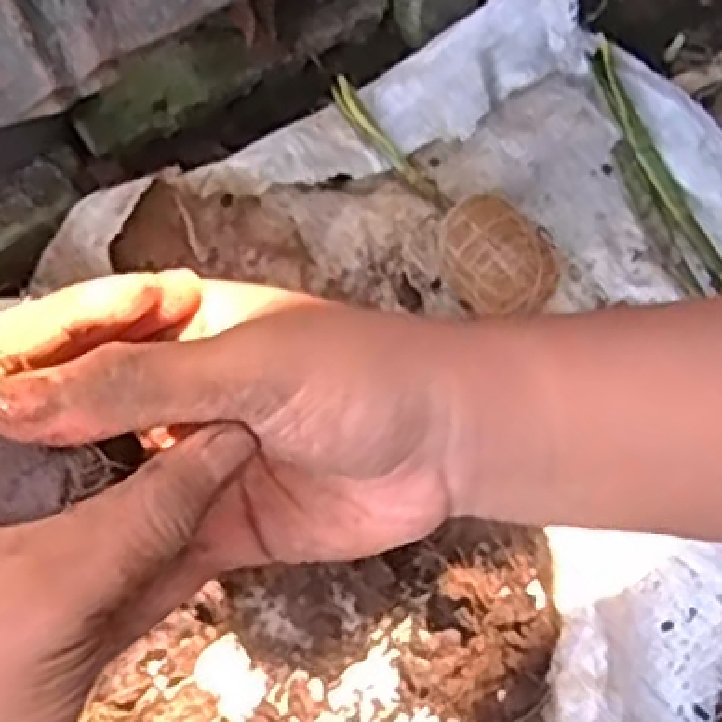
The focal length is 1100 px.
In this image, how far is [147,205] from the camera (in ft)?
2.72

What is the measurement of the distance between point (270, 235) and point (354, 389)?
60.0cm

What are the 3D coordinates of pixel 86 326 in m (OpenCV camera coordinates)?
(-0.073, -0.009, 0.295)

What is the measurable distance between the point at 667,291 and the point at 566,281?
79 mm

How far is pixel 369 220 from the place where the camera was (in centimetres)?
86.5

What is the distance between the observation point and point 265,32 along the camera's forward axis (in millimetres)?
868

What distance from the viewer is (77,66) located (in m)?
0.63

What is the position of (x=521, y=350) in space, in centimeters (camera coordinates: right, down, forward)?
(4.6, -0.3, 31.1)

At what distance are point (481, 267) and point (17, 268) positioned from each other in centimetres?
34.6

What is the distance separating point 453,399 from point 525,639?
0.45m

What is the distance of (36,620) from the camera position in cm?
25.5

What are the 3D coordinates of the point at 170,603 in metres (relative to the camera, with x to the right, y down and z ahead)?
(-0.056, 0.072, 0.323)

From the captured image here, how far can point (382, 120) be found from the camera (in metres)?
0.93

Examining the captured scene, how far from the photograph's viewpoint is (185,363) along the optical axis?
276 millimetres

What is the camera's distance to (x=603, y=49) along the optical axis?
92.0 cm

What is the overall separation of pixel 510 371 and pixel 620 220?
23.94 inches

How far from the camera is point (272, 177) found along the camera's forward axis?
0.84 meters

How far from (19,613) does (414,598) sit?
509 millimetres
